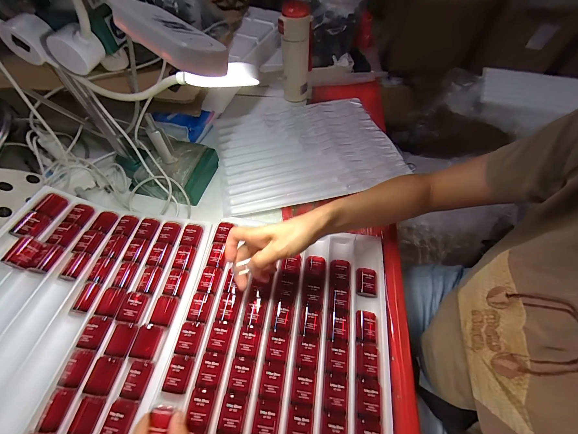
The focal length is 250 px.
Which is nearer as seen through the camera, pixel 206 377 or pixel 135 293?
pixel 206 377

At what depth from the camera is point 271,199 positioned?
1.607 feet

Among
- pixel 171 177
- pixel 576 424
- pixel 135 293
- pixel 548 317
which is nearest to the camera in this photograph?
pixel 576 424

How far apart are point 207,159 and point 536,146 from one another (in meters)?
0.51

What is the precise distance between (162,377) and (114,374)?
0.07 m

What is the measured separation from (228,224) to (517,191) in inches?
15.86

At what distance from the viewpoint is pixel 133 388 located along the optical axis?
315 millimetres

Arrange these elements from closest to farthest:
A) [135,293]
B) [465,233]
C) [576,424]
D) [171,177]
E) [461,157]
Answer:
[576,424] → [135,293] → [171,177] → [465,233] → [461,157]

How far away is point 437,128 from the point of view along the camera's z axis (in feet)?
3.30

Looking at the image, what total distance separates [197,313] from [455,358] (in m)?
0.37

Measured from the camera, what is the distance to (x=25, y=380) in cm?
33.6

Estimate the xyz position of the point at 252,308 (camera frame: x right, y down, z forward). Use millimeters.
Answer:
(-54, 136, 367)

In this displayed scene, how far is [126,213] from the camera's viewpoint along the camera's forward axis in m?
0.46

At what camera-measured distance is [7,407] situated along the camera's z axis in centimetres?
31.8

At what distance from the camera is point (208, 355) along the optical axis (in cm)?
33.3

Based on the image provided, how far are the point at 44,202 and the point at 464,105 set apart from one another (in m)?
1.26

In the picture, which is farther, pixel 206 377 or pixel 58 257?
pixel 58 257

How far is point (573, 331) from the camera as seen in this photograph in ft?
0.60

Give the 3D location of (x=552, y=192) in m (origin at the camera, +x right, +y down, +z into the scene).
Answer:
(0.254, -0.024, 0.237)

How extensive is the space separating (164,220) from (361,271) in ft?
1.18

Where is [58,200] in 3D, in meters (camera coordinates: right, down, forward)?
(-0.410, -0.030, 0.438)

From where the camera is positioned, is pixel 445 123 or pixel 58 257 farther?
pixel 445 123

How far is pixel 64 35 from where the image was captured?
241mm
